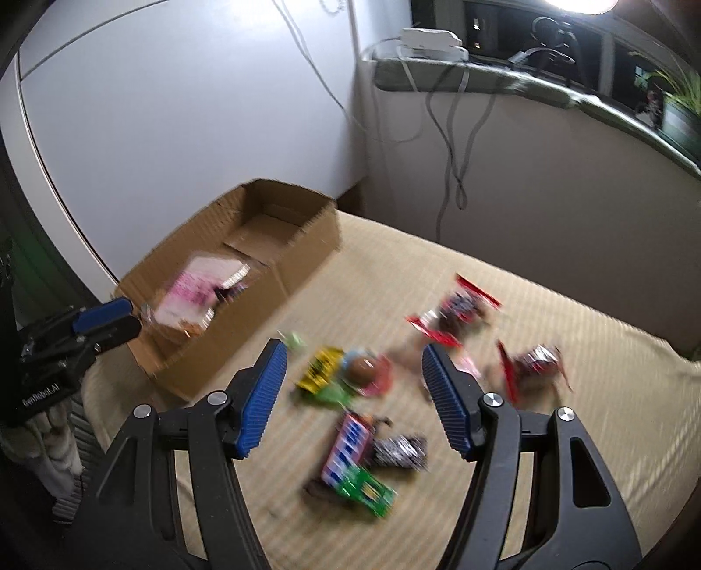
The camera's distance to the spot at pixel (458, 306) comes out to 216 mm.
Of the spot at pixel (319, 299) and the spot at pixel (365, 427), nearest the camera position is the spot at pixel (365, 427).
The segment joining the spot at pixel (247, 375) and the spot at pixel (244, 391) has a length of 10 mm.
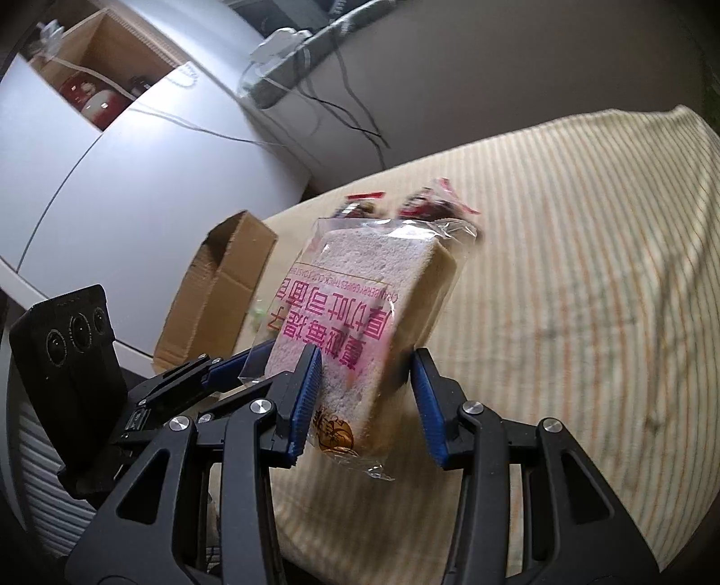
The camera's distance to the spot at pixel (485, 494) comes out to 45 mm.
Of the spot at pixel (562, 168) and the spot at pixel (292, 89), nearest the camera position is the spot at pixel (562, 168).
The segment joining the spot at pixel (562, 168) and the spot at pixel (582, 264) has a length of 101 mm.
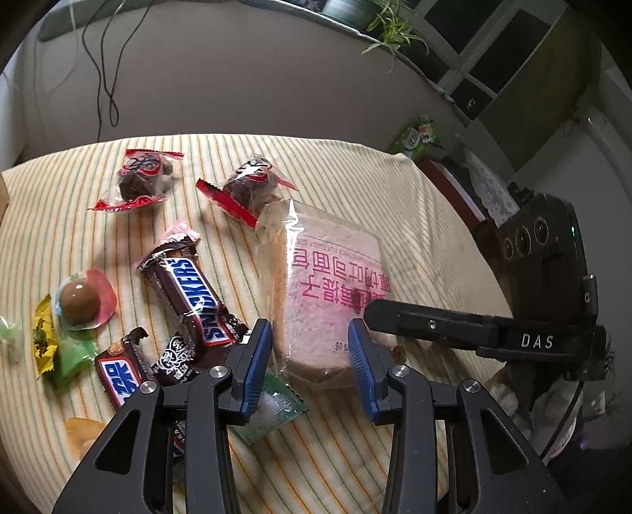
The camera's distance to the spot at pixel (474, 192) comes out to 1213 mm.
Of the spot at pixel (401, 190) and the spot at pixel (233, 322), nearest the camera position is the spot at pixel (233, 322).
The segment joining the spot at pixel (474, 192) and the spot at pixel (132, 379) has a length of 1642 mm.
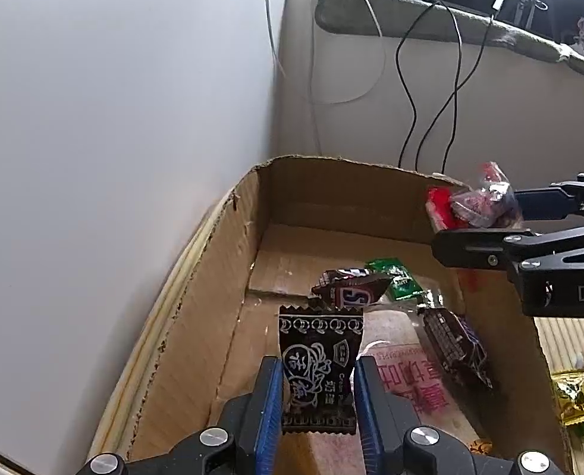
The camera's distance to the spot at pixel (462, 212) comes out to 166 mm.
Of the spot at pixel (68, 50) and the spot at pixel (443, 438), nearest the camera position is the spot at pixel (443, 438).
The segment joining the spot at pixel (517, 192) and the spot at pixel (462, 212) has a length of 50 mm.
